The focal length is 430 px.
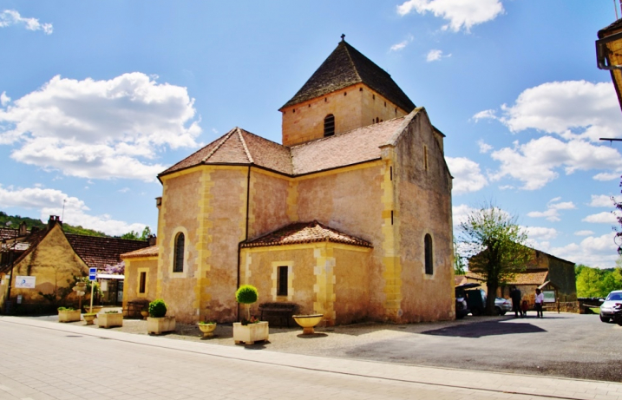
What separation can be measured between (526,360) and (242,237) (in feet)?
45.1

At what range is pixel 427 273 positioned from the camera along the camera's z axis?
74.2 ft

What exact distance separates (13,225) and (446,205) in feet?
192

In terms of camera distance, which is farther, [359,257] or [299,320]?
[359,257]

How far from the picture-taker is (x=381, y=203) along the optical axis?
20206mm

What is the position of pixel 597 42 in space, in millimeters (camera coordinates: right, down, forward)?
(5487, -3011, 8253)

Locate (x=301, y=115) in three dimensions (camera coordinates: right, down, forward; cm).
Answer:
(-68, -605, 3090)

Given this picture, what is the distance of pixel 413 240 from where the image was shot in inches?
845

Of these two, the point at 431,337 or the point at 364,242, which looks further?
the point at 364,242

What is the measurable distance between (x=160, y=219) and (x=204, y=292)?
6.55 meters

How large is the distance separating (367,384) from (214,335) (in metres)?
9.44

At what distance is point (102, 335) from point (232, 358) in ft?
26.5

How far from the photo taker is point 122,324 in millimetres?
20293

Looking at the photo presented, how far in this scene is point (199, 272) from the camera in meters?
19.9

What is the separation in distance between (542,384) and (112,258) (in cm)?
3814

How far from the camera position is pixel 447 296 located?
24.4 metres

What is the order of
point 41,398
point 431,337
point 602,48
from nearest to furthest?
point 41,398
point 602,48
point 431,337

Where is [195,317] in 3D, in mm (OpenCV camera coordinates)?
(-5260, 5336, 19595)

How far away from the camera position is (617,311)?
65.5 ft

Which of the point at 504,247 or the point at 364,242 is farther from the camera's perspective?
the point at 504,247

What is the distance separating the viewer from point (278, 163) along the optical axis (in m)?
24.3

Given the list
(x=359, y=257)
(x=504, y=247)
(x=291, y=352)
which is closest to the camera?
(x=291, y=352)

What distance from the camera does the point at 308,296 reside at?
18.1m
